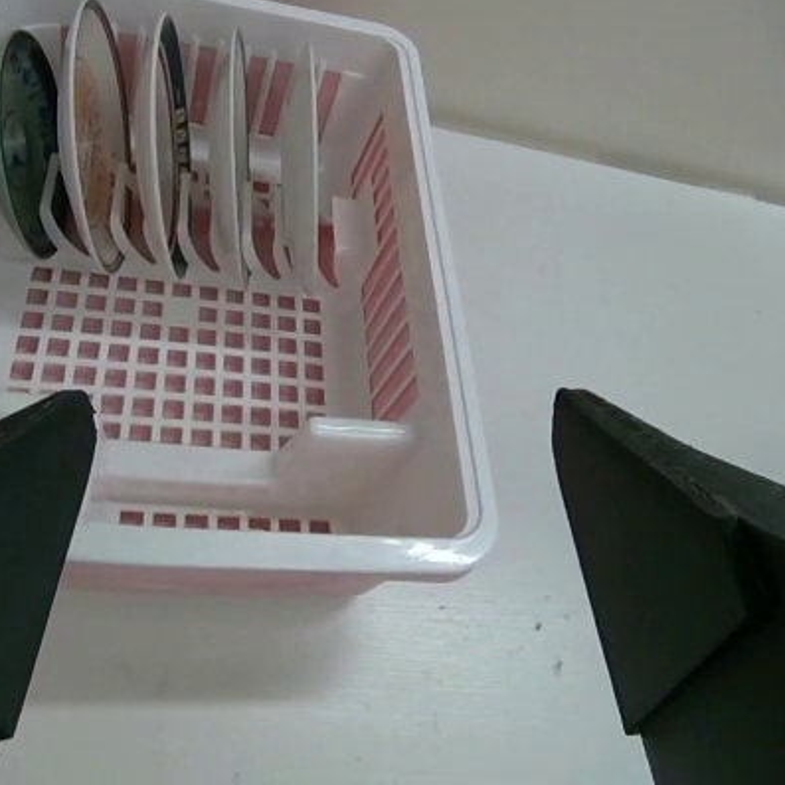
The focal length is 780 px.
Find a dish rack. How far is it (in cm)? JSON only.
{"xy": [226, 390], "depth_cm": 53.9}
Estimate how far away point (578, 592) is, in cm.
54.9
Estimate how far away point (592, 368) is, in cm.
66.9
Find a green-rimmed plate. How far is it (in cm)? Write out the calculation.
Pixel: (18, 113)
Opposite edges: (19, 30), (19, 236)
Span in the image = 236 − 30 = 206 px
True span ≈ 13.2 cm
Depth = focal length × true span ÷ span in the image = 780 × 13.2 ÷ 206 = 50.0 cm
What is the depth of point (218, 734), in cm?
43.7
